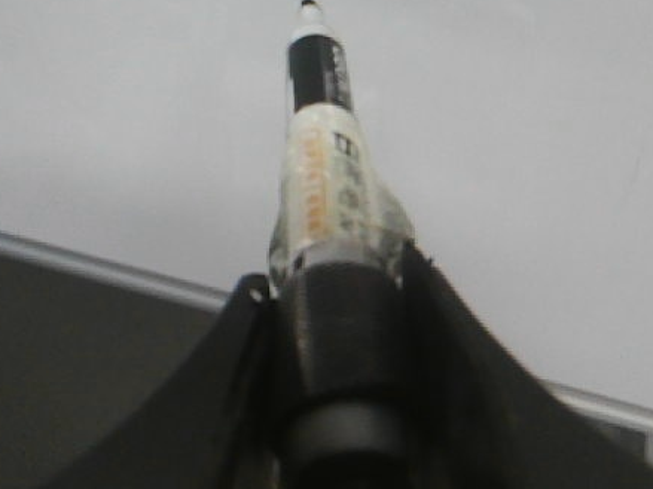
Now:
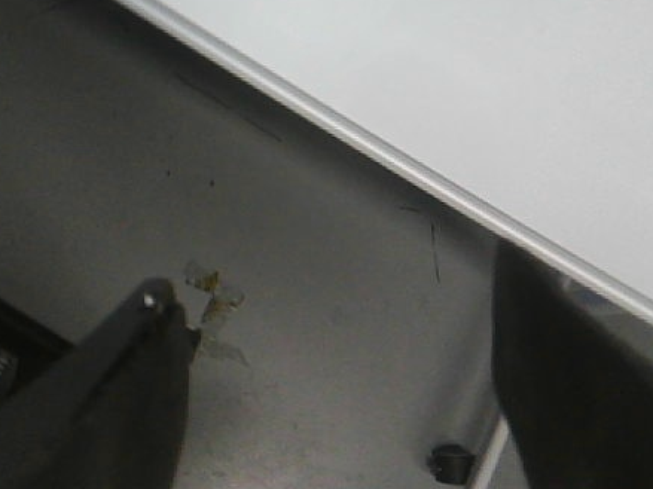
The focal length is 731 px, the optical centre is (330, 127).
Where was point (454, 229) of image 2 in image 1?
hidden
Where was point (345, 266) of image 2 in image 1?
hidden
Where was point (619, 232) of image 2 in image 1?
out of view
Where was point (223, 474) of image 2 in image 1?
out of view
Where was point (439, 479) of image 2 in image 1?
out of view
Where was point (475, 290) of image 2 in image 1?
hidden
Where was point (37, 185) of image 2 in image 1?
[78, 421]
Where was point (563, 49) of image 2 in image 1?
[514, 192]
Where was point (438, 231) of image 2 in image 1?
hidden
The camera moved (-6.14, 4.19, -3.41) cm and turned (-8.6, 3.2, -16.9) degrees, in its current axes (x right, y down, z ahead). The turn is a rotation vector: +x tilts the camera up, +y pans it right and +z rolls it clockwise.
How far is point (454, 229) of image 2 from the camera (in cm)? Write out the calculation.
Match in image 1: hidden, so can't triangulate
Estimated depth: about 117.6 cm
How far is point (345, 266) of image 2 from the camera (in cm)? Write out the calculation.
Match in image 1: hidden, so can't triangulate
Estimated depth: about 112.5 cm
